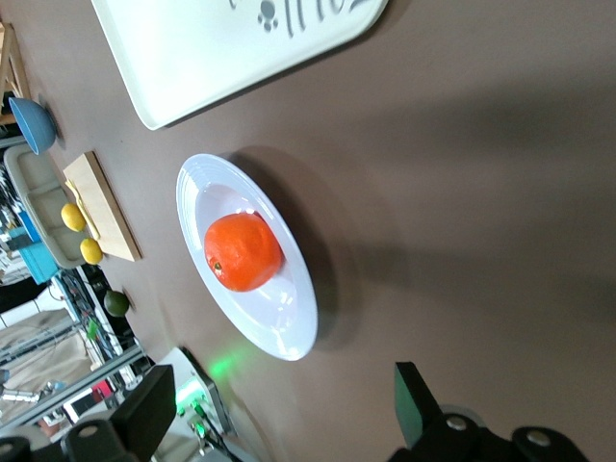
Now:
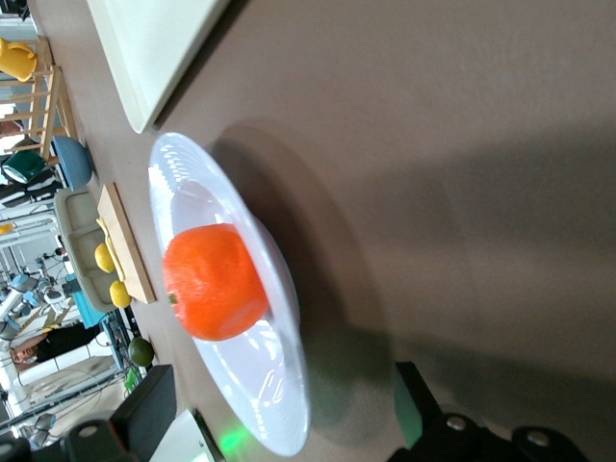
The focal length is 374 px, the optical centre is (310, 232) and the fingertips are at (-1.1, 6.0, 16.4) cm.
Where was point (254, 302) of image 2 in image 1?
[271, 266]
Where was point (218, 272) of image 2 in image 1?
[250, 249]
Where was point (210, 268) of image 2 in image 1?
[245, 246]
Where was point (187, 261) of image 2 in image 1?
[228, 242]
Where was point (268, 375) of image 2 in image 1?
[280, 312]
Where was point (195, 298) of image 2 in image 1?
[236, 267]
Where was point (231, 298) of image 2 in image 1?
[258, 265]
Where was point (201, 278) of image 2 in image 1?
[240, 253]
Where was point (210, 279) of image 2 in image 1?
[246, 253]
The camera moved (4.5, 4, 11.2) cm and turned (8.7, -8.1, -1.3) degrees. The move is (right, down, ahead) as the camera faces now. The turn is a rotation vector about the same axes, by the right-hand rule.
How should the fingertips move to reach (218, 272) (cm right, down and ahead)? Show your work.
Same point in image 1: (250, 249)
Lens distortion: small
Without the rotation = (250, 249) rotated by (-8.7, 8.1, 1.3) degrees = (302, 305)
Parallax in x = 302 - 218 = 84 px
Pixels from centre = 302 - 310 = -8 px
Depth = (focal length · move right - pixels from centre · move ahead) / parallax = (374 · 4.5 - (-8) · 11.2) / 84 = (1683 - (-89.6)) / 84 = 1772.6 / 84 = 21.1 cm
Right of the camera = (x - centre x) · depth / focal length = (218 - 310) · 21.1 / 374 = -5.2 cm
Down from the camera = (y - centre y) · depth / focal length = (272 - 232) · 21.1 / 374 = 2.3 cm
Offset = (right, down, depth) - fingertips = (-5.2, 2.3, 21.1) - (-1.1, 6.0, 16.4) = (-4.1, -3.7, 4.7) cm
Between the fingers? no
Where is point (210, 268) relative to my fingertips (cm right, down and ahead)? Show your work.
Same point in image 1: (245, 246)
Lens distortion: small
Without the rotation = (245, 246) rotated by (-8.7, 8.1, 1.3) degrees = (297, 302)
Parallax in x = 297 - 210 = 87 px
Pixels from centre = 297 - 310 = -13 px
Depth = (focal length · move right - pixels from centre · move ahead) / parallax = (374 · 4.5 - (-13) · 11.2) / 87 = (1683 - (-145.6)) / 87 = 1828.6 / 87 = 21.0 cm
Right of the camera = (x - centre x) · depth / focal length = (210 - 310) · 21.0 / 374 = -5.6 cm
Down from the camera = (y - centre y) · depth / focal length = (268 - 232) · 21.0 / 374 = 2.0 cm
Offset = (right, down, depth) - fingertips = (-5.6, 2.0, 21.0) - (-1.1, 6.0, 16.4) = (-4.5, -4.0, 4.6) cm
Between the fingers? no
